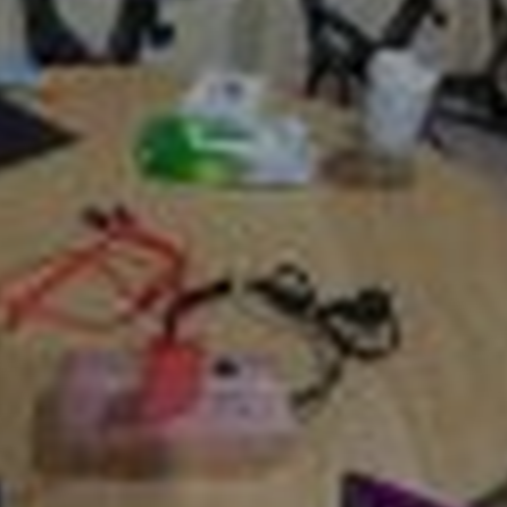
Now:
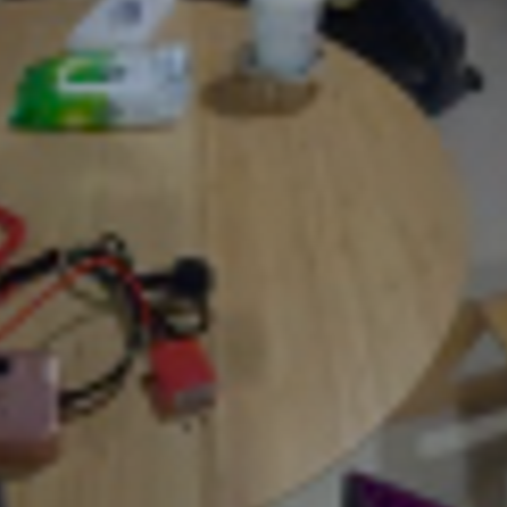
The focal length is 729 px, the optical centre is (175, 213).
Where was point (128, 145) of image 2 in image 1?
[260, 200]
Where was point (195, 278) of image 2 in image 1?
[377, 308]
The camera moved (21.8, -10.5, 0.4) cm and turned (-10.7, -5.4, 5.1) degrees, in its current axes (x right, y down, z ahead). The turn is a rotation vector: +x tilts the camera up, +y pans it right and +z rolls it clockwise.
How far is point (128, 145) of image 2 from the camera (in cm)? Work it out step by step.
In image 1: (260, 200)
Lens distortion: small
Without the rotation = (260, 200) rotated by (10.7, 5.4, -5.1) degrees = (326, 49)
Shift in x = 326 - 128 = 198 px
Pixels from centre = 326 - 175 = 151 px
Depth = (focal length * move right - pixels from centre * move ahead) / shift = (729 * 21.8 - 151 * 0.4) / 198 = (15892.2 - 60.4) / 198 = 15831.8 / 198 = 80.0 cm
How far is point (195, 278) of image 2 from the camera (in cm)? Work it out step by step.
In image 1: (377, 308)
Lens distortion: too large to triangulate
Depth ~ 59.1 cm
